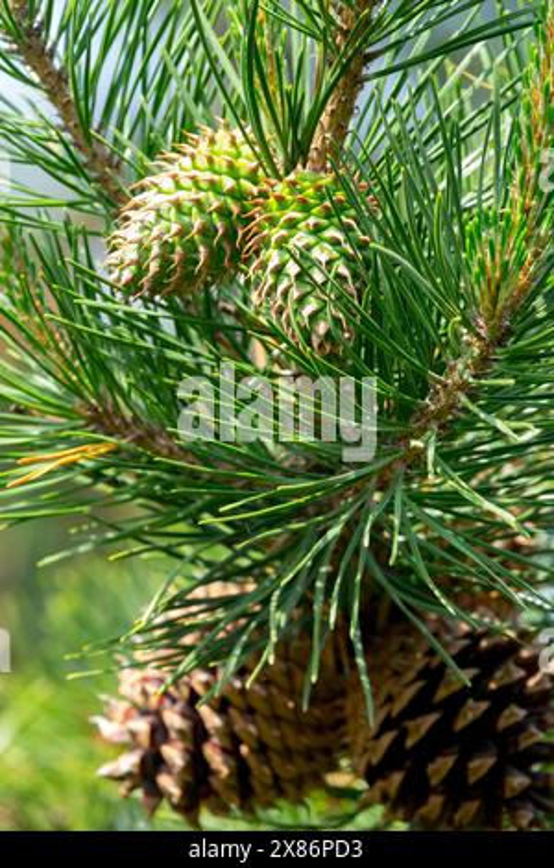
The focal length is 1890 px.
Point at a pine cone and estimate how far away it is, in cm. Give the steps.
Pixel: (226, 735)
Edges: (100, 771), (342, 721)
Size in the image = sqrt((342 - 100)^2 + (771 - 721)^2) = 247 px
Physical size: about 9.5 cm
Depth = focal length * physical size / size in the image = 1890 * 9.5 / 247 = 72.7 cm
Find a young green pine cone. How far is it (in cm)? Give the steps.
Pixel: (305, 259)
Edges: (298, 172), (318, 353)
Size in the image = sqrt((318 - 298)^2 + (353 - 172)^2) = 182 px
Physical size: about 5.4 cm
Depth = focal length * physical size / size in the image = 1890 * 5.4 / 182 = 56.1 cm
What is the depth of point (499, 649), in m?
0.70
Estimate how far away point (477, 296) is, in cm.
55.2
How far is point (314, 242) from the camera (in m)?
0.56
